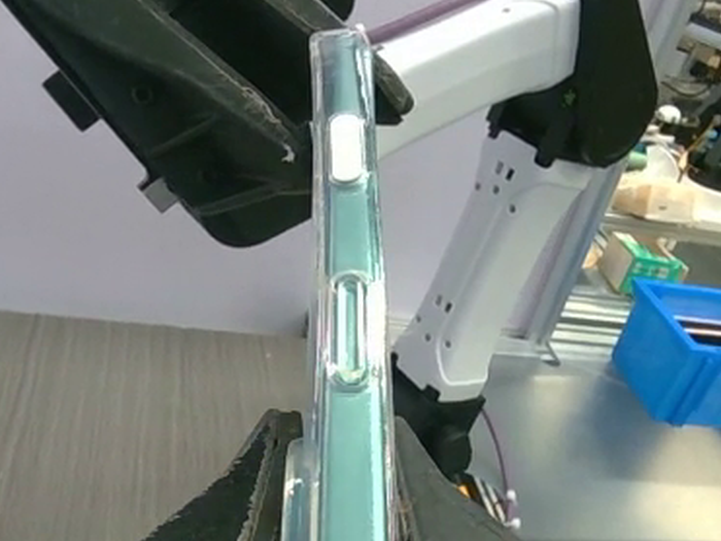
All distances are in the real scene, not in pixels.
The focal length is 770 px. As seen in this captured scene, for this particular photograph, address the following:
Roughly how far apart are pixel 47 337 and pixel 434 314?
16.47 inches

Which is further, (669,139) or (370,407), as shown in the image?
(669,139)

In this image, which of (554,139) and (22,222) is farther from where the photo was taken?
(22,222)

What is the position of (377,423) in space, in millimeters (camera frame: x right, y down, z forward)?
(2, 18, 88)

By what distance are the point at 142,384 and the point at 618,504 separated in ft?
1.573

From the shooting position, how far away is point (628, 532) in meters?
0.701

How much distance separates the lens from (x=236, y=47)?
236 millimetres

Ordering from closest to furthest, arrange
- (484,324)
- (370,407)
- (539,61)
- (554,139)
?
(370,407), (539,61), (554,139), (484,324)

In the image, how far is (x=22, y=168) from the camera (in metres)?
0.753

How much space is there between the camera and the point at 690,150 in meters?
1.447

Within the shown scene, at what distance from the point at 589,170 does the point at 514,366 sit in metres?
0.449

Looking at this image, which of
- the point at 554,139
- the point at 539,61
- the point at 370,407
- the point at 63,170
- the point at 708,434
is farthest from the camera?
the point at 708,434

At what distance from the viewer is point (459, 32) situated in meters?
0.400

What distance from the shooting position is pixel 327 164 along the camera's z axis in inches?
4.96

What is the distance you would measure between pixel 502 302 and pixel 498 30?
8.03 inches

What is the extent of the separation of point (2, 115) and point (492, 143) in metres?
0.479

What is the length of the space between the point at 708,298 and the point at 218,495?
0.957 m

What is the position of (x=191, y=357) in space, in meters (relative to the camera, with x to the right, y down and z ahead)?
(-0.176, 0.090, 0.786)

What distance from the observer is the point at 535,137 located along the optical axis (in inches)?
19.16

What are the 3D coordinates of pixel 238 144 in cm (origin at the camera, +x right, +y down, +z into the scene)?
(-3.2, -3.2, 19.9)

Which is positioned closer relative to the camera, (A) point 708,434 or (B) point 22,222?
(B) point 22,222

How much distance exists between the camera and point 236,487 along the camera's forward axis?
0.100 metres

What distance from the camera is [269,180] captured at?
0.191 m
